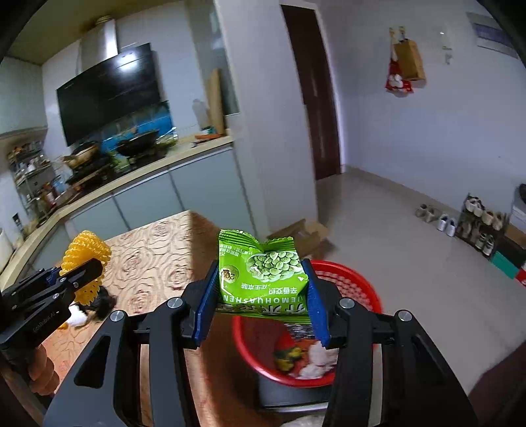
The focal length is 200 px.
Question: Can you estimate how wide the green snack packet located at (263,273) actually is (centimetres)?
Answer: 4.5 centimeters.

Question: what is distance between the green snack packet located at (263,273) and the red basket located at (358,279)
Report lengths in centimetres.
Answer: 23.3 centimeters.

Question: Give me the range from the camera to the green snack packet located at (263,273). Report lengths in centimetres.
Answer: 10.2 centimeters.

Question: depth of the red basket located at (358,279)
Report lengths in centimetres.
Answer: 27.1 centimeters.

